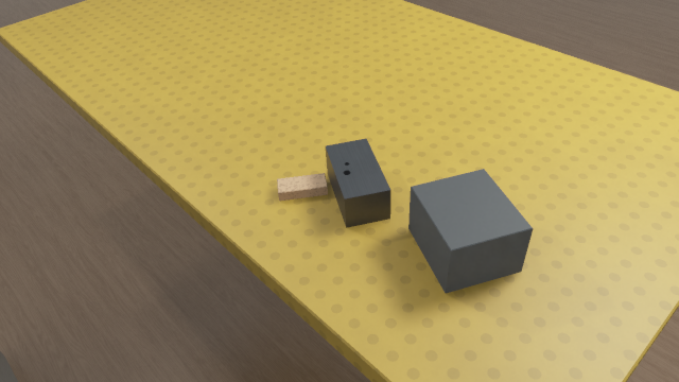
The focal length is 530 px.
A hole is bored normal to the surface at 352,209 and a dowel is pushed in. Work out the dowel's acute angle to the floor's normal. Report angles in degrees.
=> 90
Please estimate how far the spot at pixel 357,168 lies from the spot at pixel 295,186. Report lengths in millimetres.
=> 83
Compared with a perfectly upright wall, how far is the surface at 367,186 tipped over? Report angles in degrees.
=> 90
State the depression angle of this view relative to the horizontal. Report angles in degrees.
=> 42
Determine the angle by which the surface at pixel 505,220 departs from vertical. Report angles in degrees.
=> 90
